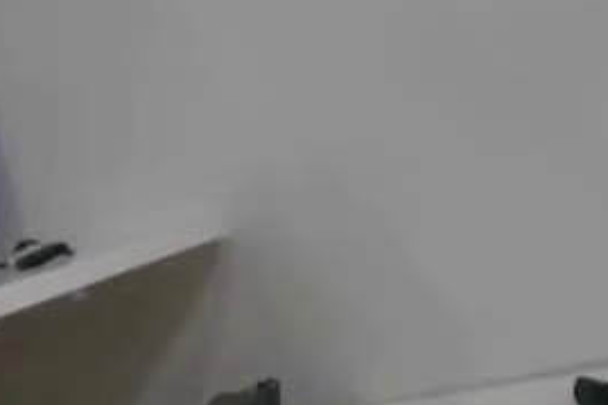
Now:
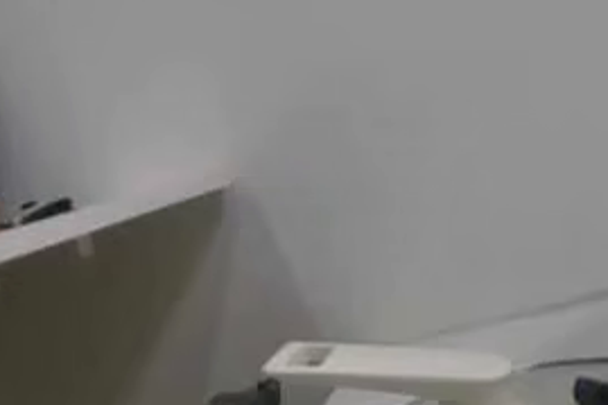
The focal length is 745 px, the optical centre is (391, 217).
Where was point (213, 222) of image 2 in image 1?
[206, 271]
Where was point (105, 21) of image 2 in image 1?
[111, 65]
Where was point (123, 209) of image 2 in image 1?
[119, 260]
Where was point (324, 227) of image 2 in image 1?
[319, 281]
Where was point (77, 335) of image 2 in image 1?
[64, 376]
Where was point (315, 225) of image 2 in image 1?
[310, 278]
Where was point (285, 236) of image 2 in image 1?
[280, 288]
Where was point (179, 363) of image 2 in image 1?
out of view
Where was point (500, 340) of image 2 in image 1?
out of view
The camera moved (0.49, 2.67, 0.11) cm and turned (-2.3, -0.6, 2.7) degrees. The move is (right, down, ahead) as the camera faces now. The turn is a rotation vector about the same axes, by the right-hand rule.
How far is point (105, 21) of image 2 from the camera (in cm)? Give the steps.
In image 1: (111, 65)
Lens distortion: small
Corrected for the turn = (111, 65) rotated by (2.3, 0.6, -2.7) degrees = (110, 48)
Disparity in y = 48 − 21 = 27 px
Pixels from centre = 48 − 217 = -169 px
Depth = (focal length × move down − pixels from centre × move ahead) ÷ disparity = (745 × 2.67 − (-169) × 0.11) ÷ 27 = (1989.15 − (-18.59)) ÷ 27 = 2007.74 ÷ 27 = 74.4 cm
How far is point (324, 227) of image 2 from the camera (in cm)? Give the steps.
In image 1: (319, 281)
Lens distortion: small
Corrected for the turn = (319, 281) rotated by (2.3, 0.6, -2.7) degrees = (329, 254)
Disparity in y = 254 − 227 = 27 px
Pixels from centre = 254 − 217 = 37 px
Depth = (focal length × move down − pixels from centre × move ahead) ÷ disparity = (745 × 2.67 − 37 × 0.11) ÷ 27 = (1989.15 − 4.07) ÷ 27 = 1985.08 ÷ 27 = 73.5 cm
